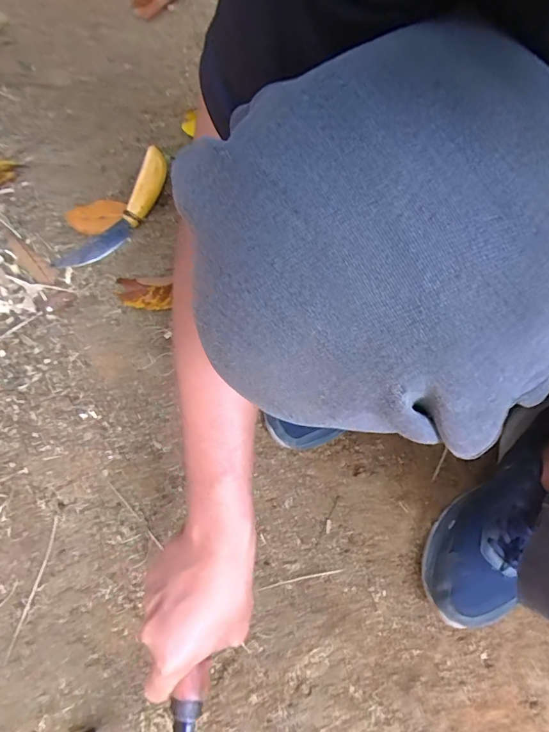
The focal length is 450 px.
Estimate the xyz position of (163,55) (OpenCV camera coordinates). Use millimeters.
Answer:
(-183, -511, 738)

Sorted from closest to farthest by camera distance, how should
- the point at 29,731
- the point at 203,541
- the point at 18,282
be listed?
the point at 203,541 < the point at 29,731 < the point at 18,282

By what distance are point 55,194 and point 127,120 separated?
16.9 cm

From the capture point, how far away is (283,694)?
1.579 ft

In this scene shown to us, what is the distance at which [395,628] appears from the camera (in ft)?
1.657

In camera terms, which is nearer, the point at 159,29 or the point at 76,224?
the point at 76,224

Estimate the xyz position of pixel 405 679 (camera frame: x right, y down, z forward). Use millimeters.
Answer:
(144, 344, 492)

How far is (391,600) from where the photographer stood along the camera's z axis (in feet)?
1.677

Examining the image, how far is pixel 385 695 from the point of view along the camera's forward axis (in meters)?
0.485

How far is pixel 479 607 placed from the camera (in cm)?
46.8

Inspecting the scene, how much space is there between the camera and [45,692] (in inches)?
18.62

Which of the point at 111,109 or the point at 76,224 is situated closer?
the point at 76,224

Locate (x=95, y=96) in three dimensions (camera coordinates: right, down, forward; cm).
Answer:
(-28.6, -43.1, 71.6)

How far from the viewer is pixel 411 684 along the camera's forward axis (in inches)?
19.32

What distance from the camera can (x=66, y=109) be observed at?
27.76 inches

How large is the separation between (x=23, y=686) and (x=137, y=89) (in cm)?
82.5

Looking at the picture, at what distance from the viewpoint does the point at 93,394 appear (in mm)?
566

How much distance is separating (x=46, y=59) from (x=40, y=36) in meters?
0.078

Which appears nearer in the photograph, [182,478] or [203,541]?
[203,541]

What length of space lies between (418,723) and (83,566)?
405 millimetres

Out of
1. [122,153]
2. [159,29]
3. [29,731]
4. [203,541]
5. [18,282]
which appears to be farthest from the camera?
[159,29]

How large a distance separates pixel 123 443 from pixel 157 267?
0.244 meters

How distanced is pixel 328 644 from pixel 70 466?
0.363m
